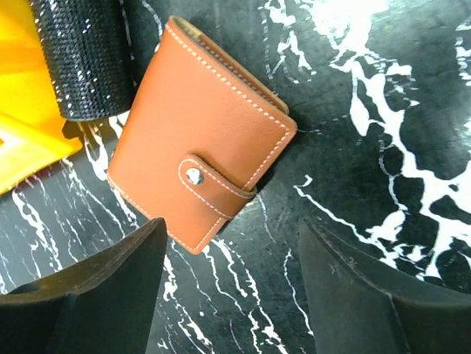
### Given that the yellow bin at (9,121) won't move, must the brown card holder at (206,129) go left or right to reach it?
1: right
2: left
2

### Is the brown card holder at (206,129) narrow enough for the jaws at an opening of 10cm?
1: Yes
2: No
1

